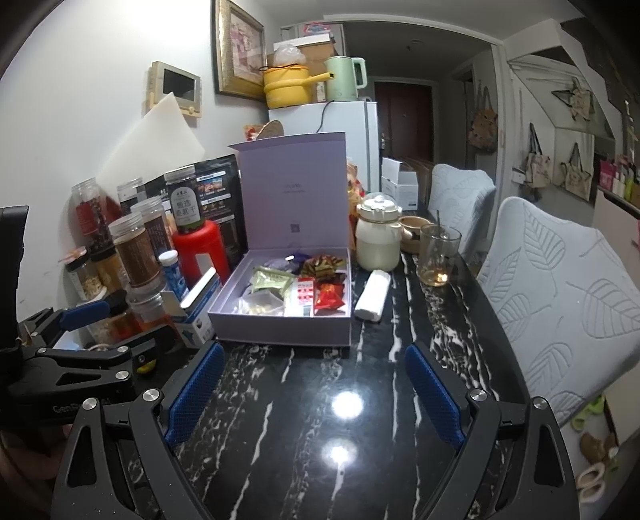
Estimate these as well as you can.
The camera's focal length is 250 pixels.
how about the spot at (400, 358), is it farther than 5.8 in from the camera yes
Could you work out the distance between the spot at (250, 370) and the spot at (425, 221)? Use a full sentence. The actual distance between the spot at (250, 370) and the spot at (425, 221) is close to 536 mm.
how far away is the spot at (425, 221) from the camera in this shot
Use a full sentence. The spot at (425, 221) appears at a camera distance of 588 mm.
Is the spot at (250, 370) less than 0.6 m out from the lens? yes
